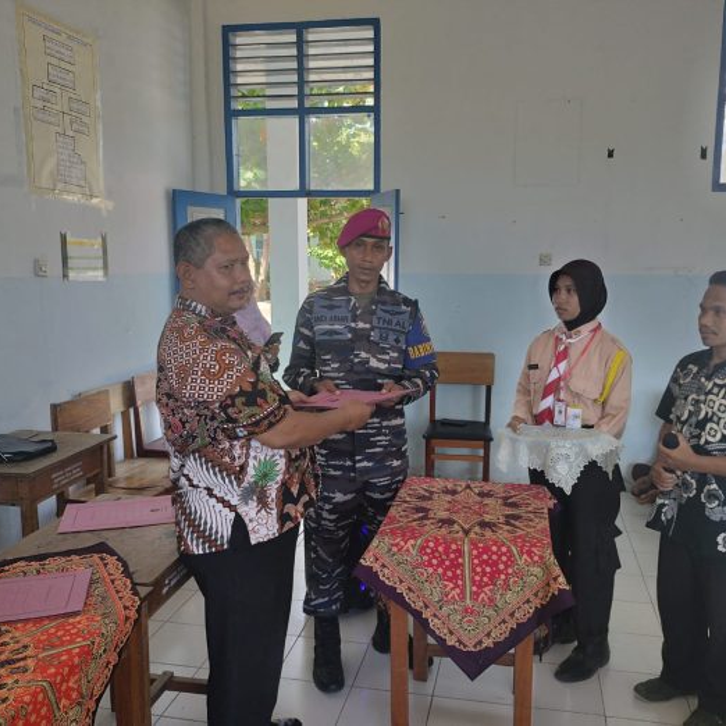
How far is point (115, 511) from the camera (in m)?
2.014
